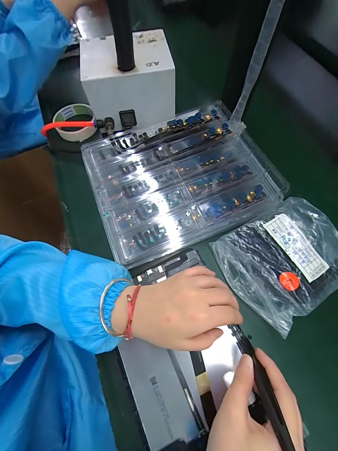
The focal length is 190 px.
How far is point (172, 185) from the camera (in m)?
0.302
